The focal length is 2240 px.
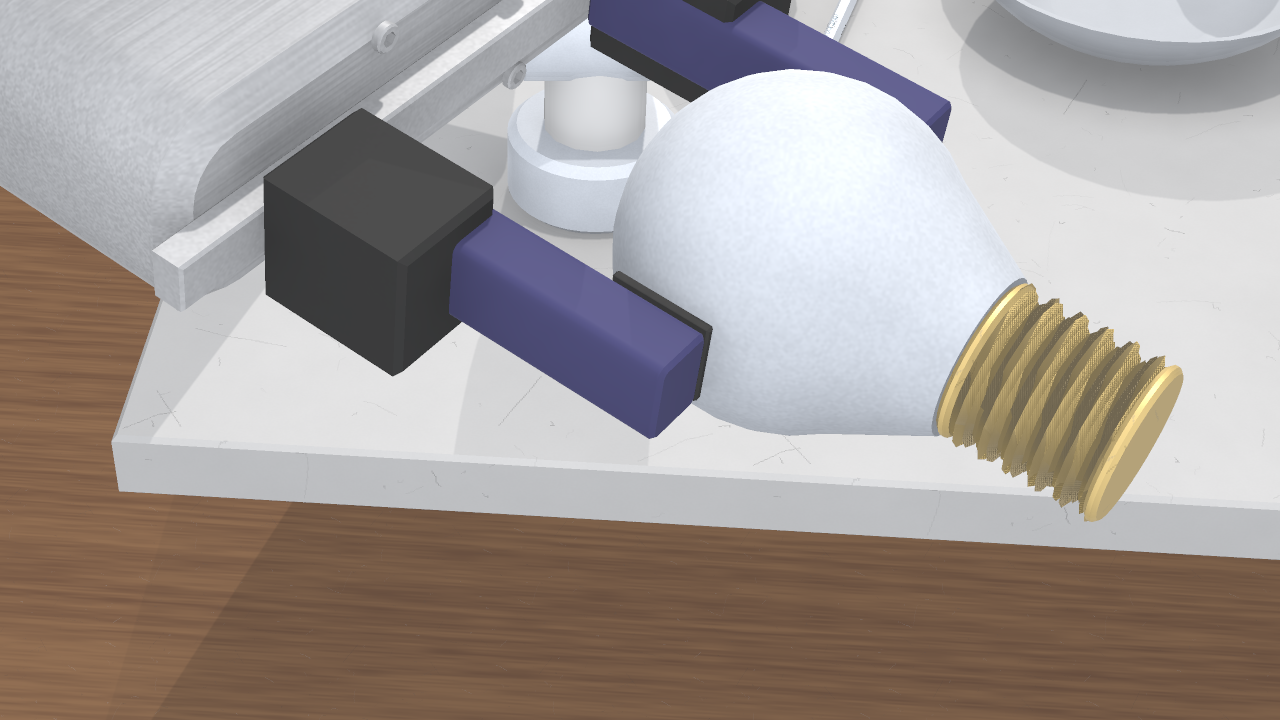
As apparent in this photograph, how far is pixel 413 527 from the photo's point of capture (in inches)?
77.59

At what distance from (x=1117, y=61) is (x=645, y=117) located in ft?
0.826

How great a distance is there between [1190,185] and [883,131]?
0.730 metres

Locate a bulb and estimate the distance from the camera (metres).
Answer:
(874, 289), 0.307 metres

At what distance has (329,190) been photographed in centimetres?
31.4

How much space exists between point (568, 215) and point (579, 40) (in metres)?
0.083

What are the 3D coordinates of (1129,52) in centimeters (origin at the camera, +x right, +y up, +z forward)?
(22.8, 14.3, 104.2)

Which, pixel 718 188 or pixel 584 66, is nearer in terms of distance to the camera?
pixel 718 188

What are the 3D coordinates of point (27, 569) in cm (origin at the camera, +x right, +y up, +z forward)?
(-52.4, -17.9, 191.5)

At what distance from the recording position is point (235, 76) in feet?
1.043

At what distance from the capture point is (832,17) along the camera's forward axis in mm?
1099

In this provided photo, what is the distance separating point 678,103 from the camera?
3.437ft

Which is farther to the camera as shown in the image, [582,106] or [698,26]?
[582,106]

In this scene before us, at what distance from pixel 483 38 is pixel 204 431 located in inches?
21.04

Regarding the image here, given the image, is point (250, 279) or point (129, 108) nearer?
point (129, 108)

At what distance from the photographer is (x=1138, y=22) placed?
1110 mm

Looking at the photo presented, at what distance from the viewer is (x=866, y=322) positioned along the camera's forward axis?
308 mm

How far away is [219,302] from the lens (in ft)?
3.025
